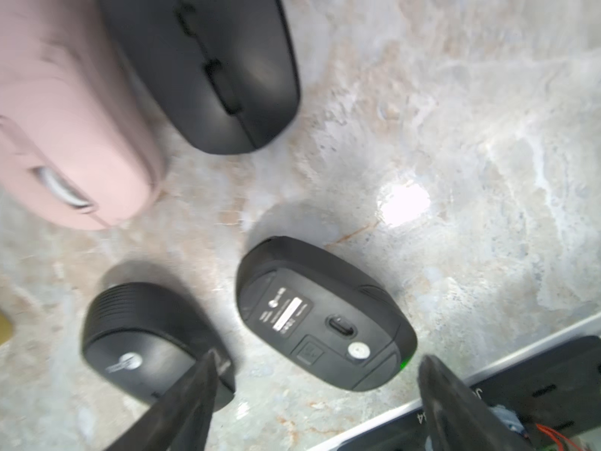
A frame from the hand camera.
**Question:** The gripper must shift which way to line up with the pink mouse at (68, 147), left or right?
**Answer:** Left.

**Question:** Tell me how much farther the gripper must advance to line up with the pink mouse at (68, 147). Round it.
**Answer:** Roughly 3 cm ahead of the tips.

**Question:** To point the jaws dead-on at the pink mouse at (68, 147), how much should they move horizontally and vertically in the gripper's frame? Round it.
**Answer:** Move the gripper 10 cm to the left and 7 cm up.

